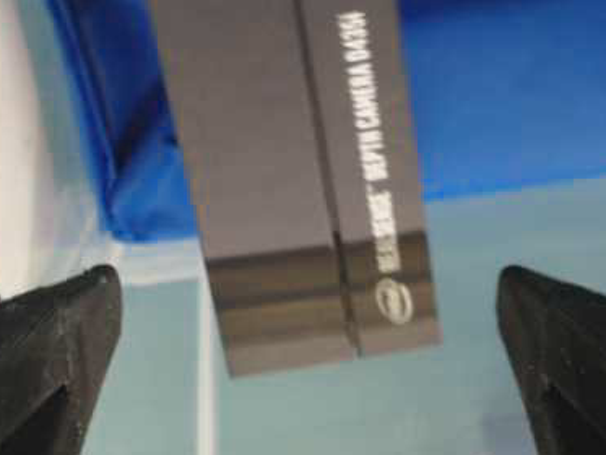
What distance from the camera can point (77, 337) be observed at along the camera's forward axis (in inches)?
5.67

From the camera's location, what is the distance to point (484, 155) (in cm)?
34.1

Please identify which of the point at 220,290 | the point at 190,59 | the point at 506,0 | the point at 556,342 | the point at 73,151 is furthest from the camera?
the point at 506,0

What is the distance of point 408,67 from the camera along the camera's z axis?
0.330m

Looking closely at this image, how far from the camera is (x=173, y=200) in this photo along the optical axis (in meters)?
0.338

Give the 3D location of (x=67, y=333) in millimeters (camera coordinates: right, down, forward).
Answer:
(-32, 14, 140)

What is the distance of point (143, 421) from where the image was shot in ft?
0.842

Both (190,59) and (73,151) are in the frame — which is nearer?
(190,59)

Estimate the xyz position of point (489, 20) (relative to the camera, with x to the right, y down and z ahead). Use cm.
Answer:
(5.8, -6.5, 32.6)

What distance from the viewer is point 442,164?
34.2cm

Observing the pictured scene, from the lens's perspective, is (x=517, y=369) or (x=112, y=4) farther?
(x=112, y=4)

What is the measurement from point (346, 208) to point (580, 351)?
0.402 feet

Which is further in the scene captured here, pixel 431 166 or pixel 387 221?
pixel 431 166

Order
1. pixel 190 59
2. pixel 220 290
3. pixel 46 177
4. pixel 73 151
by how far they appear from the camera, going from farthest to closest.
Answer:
pixel 73 151 → pixel 46 177 → pixel 220 290 → pixel 190 59

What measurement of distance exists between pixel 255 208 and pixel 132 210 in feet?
0.336

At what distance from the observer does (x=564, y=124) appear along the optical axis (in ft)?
1.110

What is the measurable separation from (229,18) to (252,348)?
81 mm

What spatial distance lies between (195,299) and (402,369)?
0.076m

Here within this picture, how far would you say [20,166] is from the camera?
0.826 feet

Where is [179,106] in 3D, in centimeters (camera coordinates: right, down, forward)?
(-2.8, -2.7, 23.2)

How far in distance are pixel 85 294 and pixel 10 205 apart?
10.2 cm

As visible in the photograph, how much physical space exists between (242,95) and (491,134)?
13.0 cm

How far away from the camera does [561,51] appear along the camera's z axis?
330 mm
